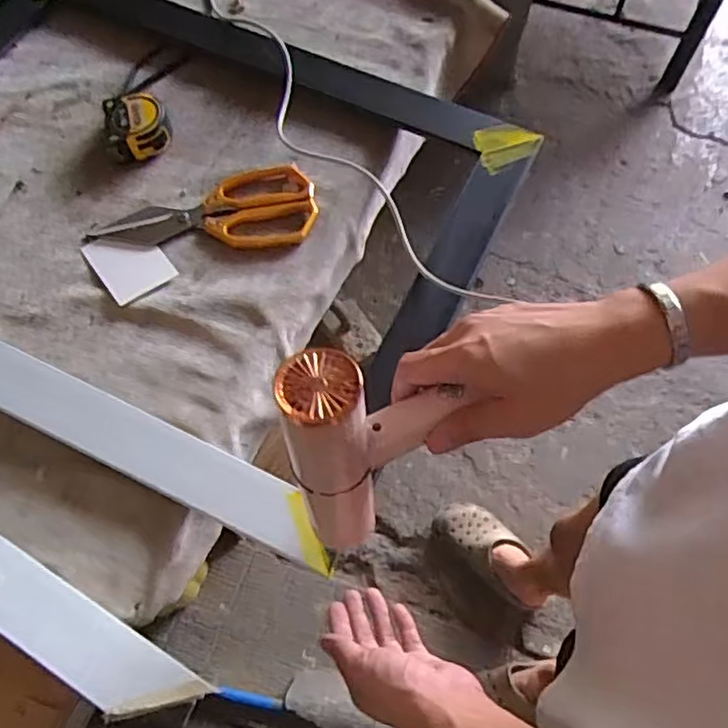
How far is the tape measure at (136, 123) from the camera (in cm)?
69.3
